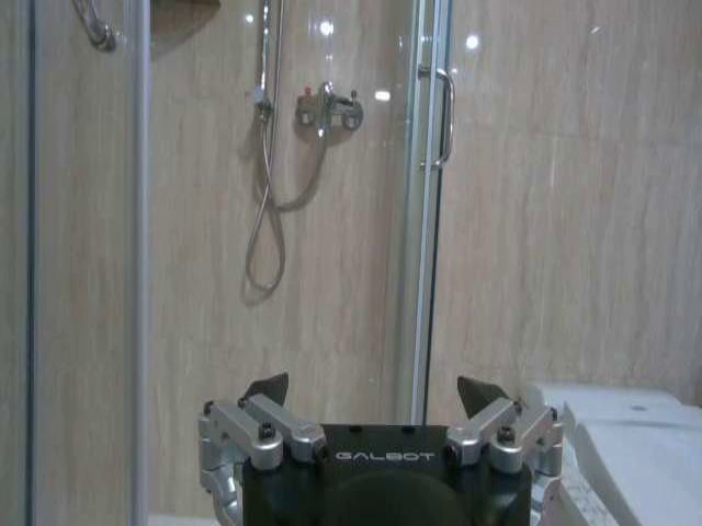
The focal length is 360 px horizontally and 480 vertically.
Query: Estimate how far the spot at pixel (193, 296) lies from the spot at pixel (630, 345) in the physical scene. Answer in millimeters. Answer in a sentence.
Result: The distance separating the spot at pixel (630, 345) and the spot at pixel (193, 296) is roughly 1445 mm.
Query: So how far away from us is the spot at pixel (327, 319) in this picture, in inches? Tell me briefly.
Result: The spot at pixel (327, 319) sits 45.2 in from the camera.
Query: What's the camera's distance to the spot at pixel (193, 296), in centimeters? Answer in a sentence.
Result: The estimated depth of the spot at pixel (193, 296) from the camera is 112.3 cm.
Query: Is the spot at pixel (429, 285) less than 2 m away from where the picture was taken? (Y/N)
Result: Y
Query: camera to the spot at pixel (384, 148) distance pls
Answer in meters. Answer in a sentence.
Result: In camera coordinates, the spot at pixel (384, 148) has a depth of 1.152 m.
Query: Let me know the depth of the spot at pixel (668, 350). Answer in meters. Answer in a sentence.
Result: Measured from the camera, the spot at pixel (668, 350) is 1.202 m away.
